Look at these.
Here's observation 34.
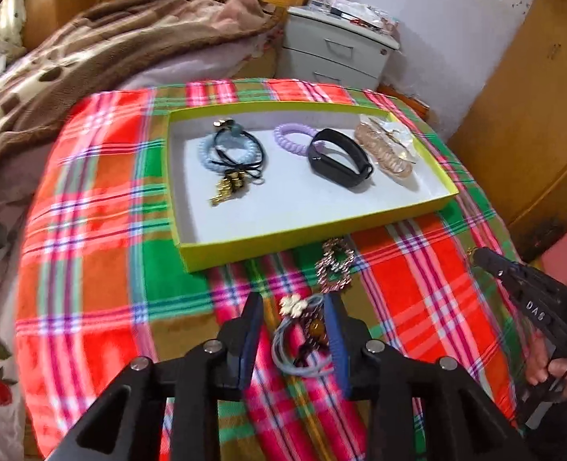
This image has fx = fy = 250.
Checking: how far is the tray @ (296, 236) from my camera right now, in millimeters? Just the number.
161
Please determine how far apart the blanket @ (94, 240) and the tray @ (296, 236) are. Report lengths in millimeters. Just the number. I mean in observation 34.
152
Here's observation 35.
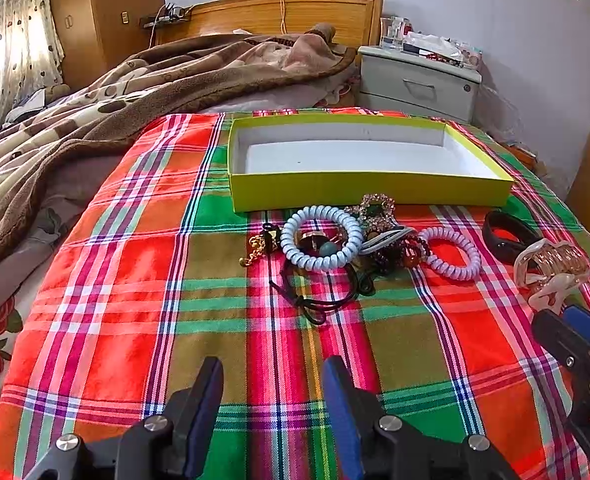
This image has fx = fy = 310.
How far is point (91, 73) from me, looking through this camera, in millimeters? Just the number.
1509
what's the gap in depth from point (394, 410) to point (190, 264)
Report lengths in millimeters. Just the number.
71
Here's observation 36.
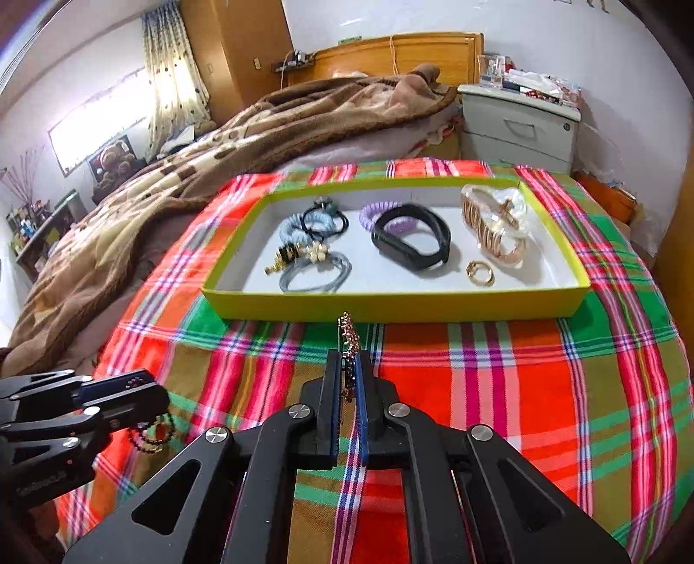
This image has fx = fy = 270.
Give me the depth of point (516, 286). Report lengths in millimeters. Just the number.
171
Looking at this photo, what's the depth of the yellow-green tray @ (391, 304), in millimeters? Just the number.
154
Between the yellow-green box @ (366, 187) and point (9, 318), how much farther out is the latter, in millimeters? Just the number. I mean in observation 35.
39
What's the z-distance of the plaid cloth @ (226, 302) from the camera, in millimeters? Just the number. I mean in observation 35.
176
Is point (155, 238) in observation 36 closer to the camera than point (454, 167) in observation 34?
no
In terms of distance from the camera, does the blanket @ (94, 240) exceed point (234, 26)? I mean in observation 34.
no
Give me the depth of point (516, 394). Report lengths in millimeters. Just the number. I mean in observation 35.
124
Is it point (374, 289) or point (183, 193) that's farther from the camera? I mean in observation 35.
point (183, 193)
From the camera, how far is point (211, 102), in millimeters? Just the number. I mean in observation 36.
1712
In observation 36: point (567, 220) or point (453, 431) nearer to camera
point (453, 431)
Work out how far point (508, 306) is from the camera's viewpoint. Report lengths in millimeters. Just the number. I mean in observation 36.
143
